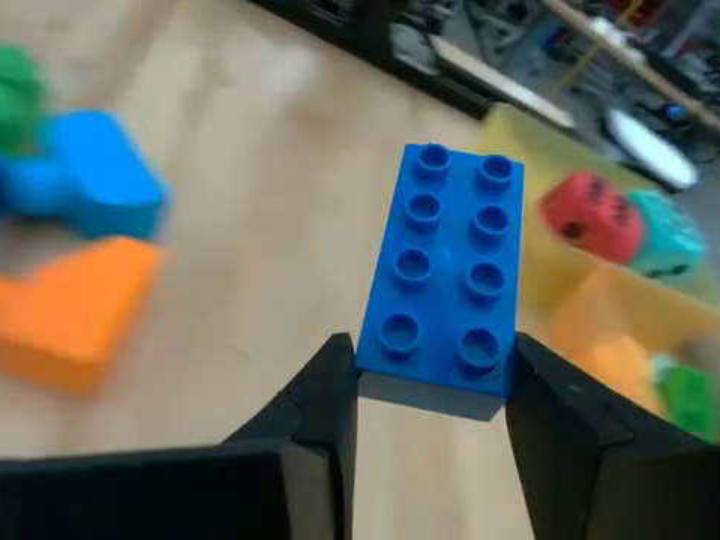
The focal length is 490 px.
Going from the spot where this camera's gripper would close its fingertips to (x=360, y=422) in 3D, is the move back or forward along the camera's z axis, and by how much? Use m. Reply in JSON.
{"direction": "forward", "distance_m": 0.151}

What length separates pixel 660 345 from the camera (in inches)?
17.70

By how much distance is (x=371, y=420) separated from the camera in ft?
0.862

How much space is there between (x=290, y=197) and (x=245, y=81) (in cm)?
12.2

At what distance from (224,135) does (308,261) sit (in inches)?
4.40

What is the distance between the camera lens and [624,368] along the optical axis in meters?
0.310

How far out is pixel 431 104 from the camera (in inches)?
21.14

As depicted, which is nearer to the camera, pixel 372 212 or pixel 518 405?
pixel 518 405

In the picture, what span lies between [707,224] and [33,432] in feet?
14.255

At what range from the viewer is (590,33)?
6.117 ft

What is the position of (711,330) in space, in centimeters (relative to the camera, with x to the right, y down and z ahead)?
(32.7, 5.6, 43.3)

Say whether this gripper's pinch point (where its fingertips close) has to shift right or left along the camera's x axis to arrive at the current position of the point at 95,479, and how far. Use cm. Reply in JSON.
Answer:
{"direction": "left", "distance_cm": 3.5}

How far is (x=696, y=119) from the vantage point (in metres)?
2.103

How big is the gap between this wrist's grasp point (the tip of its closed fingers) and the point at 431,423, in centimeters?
18.8

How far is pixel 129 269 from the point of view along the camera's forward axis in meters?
0.215

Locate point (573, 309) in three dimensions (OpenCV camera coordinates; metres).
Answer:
(0.164, 0.031, 0.365)

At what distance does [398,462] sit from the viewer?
0.256m

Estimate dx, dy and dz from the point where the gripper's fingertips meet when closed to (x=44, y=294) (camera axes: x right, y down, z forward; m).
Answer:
(-0.138, -0.010, 0.084)

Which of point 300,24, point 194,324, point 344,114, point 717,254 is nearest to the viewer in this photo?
point 194,324

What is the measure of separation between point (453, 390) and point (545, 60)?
4.370 meters

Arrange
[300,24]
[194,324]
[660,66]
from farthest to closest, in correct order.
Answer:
1. [660,66]
2. [300,24]
3. [194,324]

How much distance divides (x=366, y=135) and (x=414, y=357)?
0.362 meters

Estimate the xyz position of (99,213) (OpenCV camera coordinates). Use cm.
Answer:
(-12.2, -2.6, 23.4)

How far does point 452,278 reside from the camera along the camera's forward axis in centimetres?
10.7

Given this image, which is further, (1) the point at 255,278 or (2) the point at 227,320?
(1) the point at 255,278

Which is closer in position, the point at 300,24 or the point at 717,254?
the point at 300,24

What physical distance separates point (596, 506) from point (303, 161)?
0.333 metres
